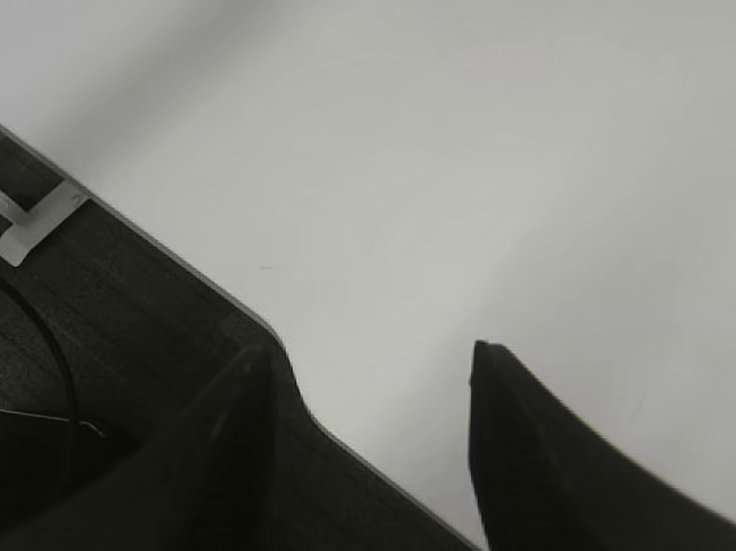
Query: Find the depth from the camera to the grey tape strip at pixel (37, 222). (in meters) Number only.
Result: 1.113
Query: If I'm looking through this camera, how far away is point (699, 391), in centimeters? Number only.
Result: 33.2
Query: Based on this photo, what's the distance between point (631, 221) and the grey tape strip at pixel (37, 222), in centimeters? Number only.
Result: 103.1
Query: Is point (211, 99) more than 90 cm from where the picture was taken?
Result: No
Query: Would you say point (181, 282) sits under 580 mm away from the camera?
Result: No
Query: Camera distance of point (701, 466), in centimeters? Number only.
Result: 31.7
